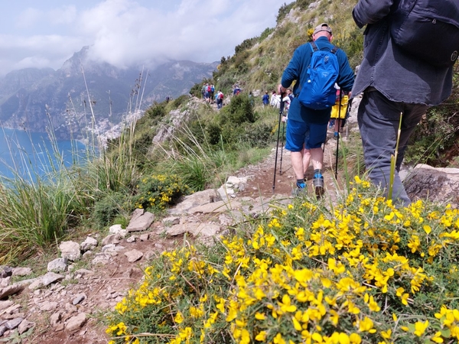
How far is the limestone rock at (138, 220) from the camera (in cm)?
317.2
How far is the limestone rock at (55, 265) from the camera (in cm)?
249.0
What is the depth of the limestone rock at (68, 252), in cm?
279.7
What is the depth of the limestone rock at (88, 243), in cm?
289.6
